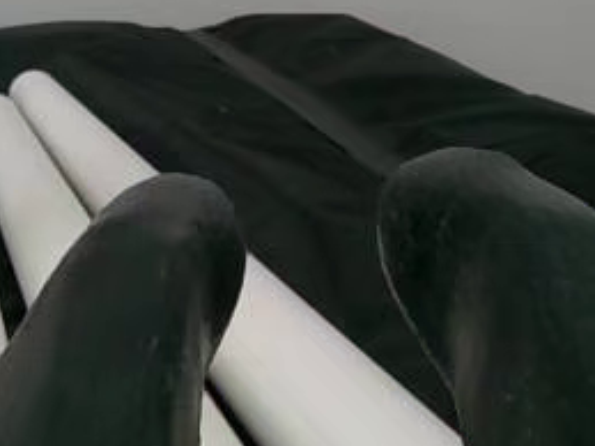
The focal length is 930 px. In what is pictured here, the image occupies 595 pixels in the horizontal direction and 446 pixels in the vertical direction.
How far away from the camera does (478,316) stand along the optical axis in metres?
0.080

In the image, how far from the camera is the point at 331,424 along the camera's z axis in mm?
193

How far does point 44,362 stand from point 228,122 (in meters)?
0.386

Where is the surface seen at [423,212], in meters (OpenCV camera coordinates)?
(0.012, -0.001, 0.092)

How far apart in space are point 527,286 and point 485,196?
0.014 m

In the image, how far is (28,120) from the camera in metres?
0.399

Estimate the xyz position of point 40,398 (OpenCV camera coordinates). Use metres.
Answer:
(-0.017, 0.012, 0.063)

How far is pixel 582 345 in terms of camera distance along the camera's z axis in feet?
0.218

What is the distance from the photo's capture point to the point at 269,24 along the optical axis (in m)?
0.596

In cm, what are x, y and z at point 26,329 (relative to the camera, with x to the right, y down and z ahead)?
(-2.1, 0.8, 7.1)

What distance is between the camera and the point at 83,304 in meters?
0.070

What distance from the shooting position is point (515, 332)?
0.238 feet

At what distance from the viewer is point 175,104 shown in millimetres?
468

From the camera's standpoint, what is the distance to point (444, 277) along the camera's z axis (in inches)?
3.48
